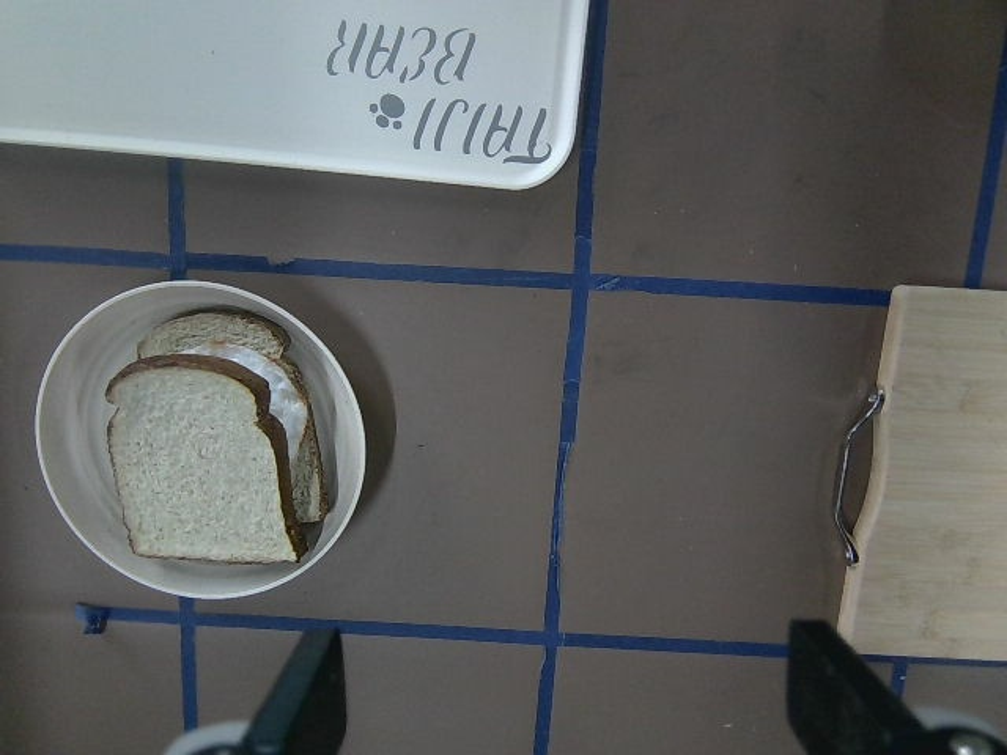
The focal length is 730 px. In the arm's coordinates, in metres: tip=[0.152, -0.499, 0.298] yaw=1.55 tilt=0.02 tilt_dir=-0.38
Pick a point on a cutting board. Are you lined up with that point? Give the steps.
Cutting board: at (924, 593)
Where the gripper would land: (530, 406)
Offset right in the image ≈ 0.248 m
Offset up in the image ≈ -0.125 m
Image right, in the arm's axes = (cos(yaw), sin(yaw)) = (cos(1.55), sin(1.55)) = (0.021, 1.000)
Image up, in the arm's axes = (-sin(yaw), cos(yaw)) = (-1.000, 0.021)
Move = offset right × image right + offset up × image up = 0.248 × (0.021, 1.000) + (-0.125) × (-1.000, 0.021) = (0.130, 0.245) m
Target = tip + move = (0.152, -0.499) + (0.130, 0.245) = (0.282, -0.254) m
Length of the move = √(0.130² + 0.245²) = 0.277 m
Lined up (within 0.02 m)? 0.277 ≥ 0.02, so no
